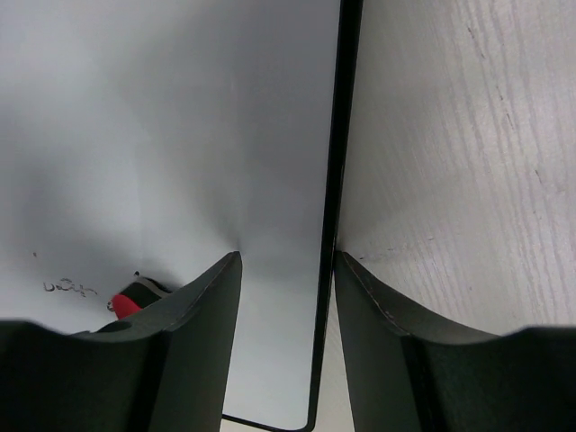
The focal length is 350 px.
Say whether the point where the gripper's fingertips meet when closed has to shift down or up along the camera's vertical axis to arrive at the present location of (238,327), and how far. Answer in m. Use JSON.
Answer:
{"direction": "down", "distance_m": 0.043}

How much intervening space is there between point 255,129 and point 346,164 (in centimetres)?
3.5

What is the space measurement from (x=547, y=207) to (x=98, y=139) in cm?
17.2

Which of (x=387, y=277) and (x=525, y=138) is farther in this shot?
(x=387, y=277)

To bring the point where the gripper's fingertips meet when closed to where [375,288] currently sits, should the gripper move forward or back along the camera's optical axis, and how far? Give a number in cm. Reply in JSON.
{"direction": "back", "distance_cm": 4.6}

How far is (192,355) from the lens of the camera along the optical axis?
77 mm

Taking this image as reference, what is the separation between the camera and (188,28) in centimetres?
11.2

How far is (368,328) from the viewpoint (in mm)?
89

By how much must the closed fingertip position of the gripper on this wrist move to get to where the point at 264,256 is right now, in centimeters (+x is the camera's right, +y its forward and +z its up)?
(-1.0, 1.2, 0.1)

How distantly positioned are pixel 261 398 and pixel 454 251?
173mm

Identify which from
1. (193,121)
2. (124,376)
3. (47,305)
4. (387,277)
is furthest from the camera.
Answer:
(47,305)

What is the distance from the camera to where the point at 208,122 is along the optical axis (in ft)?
0.425

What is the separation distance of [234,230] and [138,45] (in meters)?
0.080

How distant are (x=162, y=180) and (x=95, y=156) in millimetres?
32

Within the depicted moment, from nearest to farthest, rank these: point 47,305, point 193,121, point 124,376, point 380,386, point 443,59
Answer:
point 124,376 < point 380,386 < point 443,59 < point 193,121 < point 47,305

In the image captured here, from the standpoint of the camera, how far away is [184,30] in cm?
11.3

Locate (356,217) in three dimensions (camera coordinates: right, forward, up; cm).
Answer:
(2.7, 13.8, 0.1)

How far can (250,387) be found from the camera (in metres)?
0.234

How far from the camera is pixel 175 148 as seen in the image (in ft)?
0.455

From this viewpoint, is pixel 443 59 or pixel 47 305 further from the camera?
pixel 47 305

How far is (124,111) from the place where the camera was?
13.5cm

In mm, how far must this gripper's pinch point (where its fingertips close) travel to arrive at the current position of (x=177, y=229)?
54

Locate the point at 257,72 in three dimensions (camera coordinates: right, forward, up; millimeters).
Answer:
(-10, 115, 49)

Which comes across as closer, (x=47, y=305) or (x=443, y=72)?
(x=443, y=72)

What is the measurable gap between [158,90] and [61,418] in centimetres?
11.4

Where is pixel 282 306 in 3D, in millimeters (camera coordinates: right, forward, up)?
(-4, 179, -44)

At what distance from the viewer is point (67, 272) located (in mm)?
205
